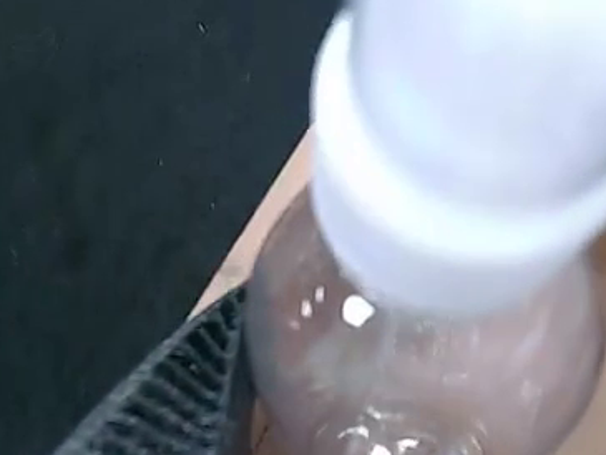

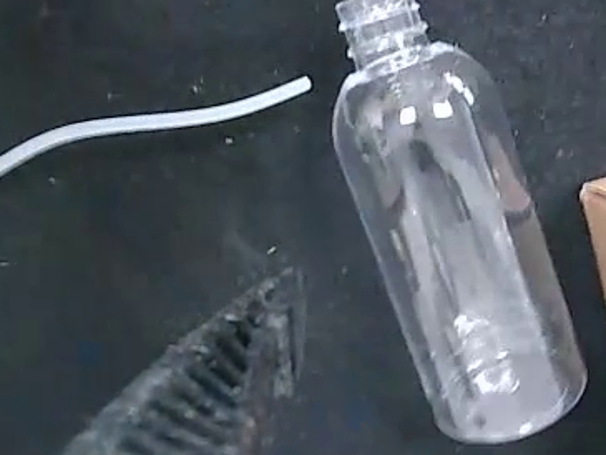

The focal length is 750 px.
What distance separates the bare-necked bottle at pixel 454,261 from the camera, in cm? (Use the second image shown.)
18.3 cm
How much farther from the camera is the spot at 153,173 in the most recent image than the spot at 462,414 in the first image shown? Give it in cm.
9.5 cm
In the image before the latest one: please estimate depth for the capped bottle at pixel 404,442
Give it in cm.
11.1 cm
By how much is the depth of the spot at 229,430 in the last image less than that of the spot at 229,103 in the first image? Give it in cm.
12.1 cm
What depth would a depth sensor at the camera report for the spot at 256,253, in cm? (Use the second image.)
21.1 cm
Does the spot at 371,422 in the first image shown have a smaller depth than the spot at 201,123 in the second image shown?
yes
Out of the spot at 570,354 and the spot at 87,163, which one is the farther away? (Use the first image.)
the spot at 87,163
